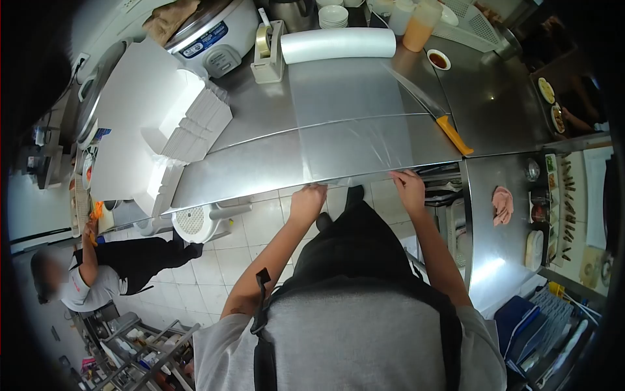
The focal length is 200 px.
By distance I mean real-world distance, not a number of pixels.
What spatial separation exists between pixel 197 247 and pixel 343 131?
57.62 inches

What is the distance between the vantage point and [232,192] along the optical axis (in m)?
0.526

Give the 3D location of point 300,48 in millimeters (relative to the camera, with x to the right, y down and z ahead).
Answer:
(-35, -405, 405)

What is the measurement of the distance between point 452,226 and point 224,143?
0.958m

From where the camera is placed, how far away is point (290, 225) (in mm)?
445

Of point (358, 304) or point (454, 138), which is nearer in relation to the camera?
point (358, 304)

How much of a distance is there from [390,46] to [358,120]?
248 millimetres

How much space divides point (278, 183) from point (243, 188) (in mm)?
102

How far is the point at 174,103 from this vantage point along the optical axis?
1.309 ft

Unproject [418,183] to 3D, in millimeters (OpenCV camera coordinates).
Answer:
(262, -52, 451)

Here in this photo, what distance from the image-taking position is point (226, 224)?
1372 mm

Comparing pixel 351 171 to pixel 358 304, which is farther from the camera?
pixel 351 171

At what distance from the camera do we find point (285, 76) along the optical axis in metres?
0.492

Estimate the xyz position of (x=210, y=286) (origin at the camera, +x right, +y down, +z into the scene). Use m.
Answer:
(-0.911, 0.720, 1.497)

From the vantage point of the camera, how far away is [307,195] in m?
0.465

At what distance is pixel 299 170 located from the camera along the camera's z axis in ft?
1.635

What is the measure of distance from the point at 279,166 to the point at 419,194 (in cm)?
36.1

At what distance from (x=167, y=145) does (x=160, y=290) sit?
6.516 feet

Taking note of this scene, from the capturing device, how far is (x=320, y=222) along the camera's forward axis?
4.070 ft

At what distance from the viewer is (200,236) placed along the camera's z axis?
97.7 cm
